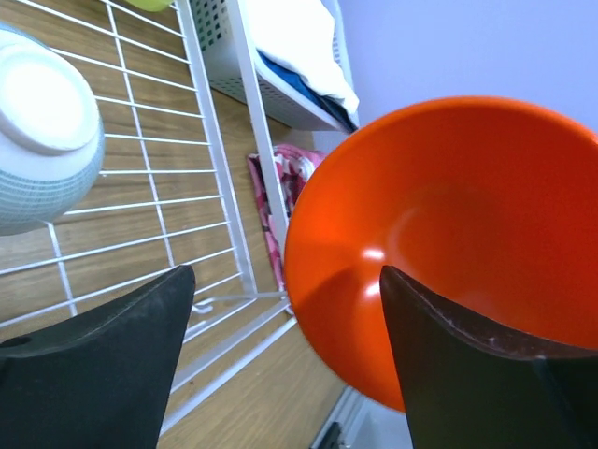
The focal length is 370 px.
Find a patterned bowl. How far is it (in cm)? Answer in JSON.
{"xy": [50, 121], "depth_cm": 16.6}
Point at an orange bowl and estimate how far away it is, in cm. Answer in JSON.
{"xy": [468, 192], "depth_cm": 14.7}
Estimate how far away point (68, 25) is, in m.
0.293
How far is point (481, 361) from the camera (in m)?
0.065
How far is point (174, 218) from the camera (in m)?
0.364
